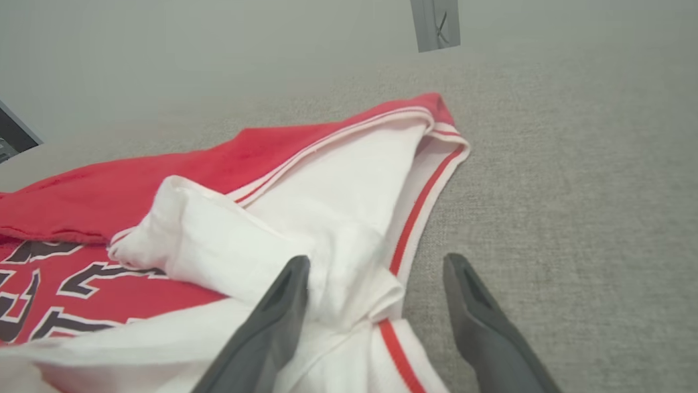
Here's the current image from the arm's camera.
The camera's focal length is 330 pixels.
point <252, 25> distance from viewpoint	62 cm
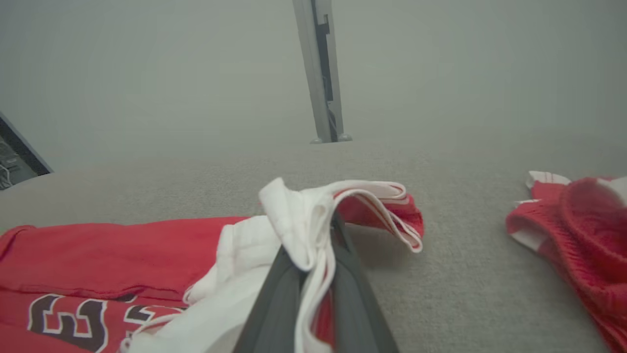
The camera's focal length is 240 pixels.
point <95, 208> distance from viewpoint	30 cm
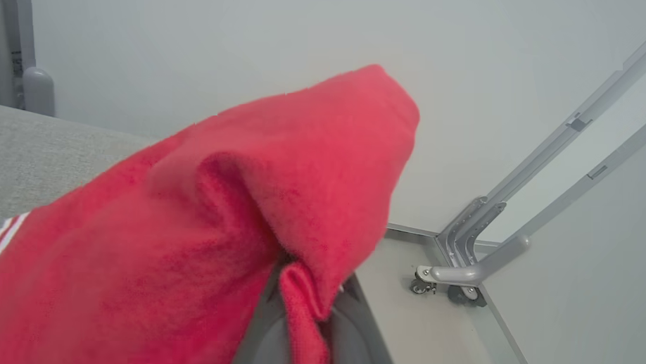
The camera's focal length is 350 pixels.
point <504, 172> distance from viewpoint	85 cm
